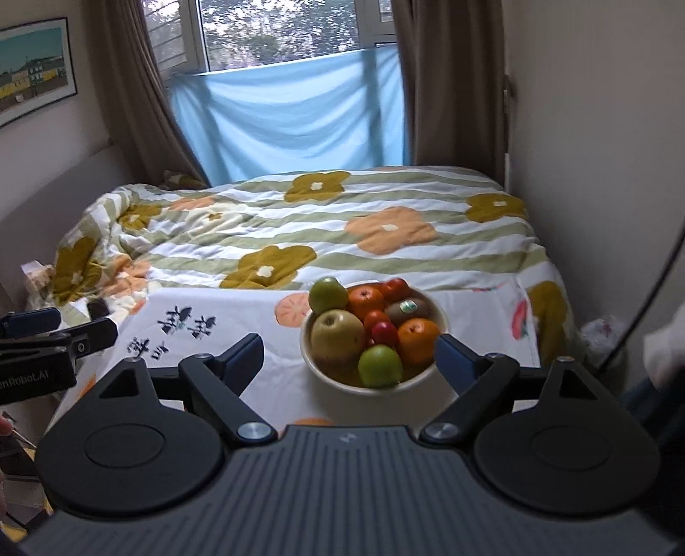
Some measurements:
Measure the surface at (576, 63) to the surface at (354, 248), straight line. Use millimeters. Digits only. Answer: 946
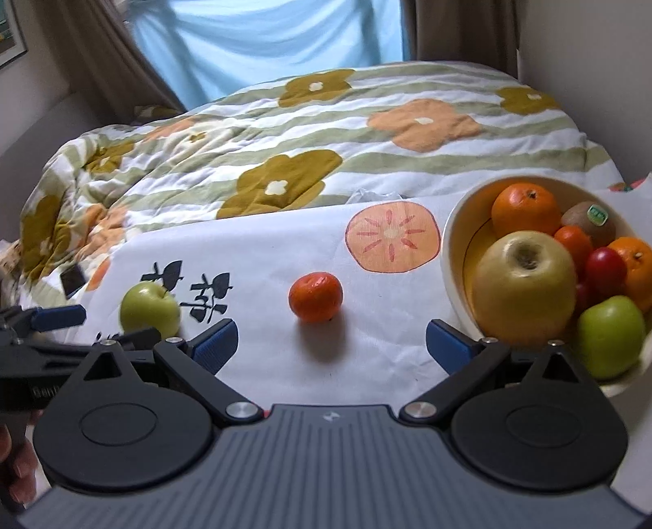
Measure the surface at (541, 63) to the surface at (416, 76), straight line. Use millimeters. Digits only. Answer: 573
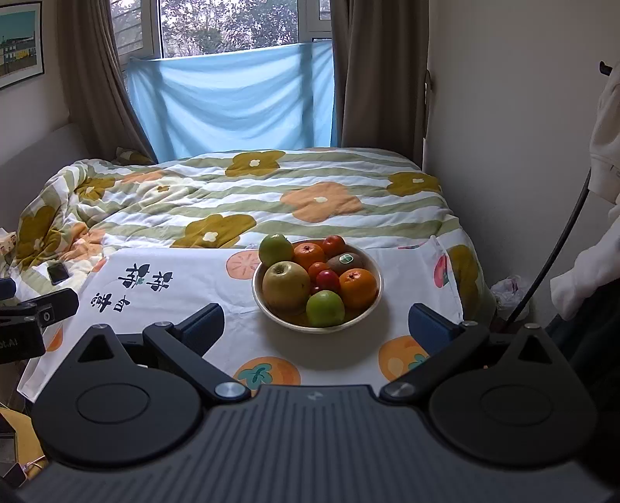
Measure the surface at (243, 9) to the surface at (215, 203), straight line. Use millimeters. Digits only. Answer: 1184
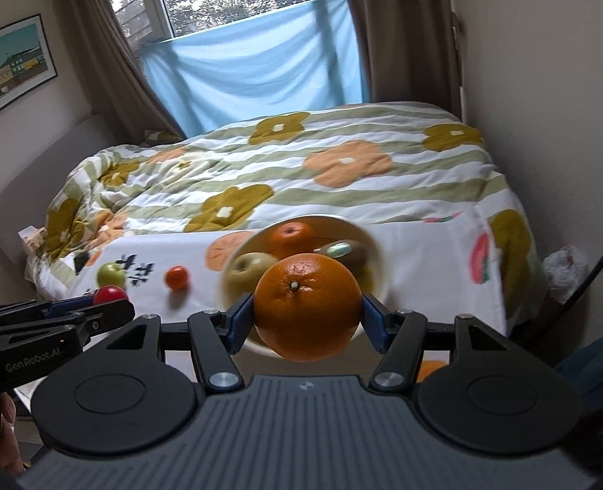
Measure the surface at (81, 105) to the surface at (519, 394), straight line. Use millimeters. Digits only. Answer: 2143
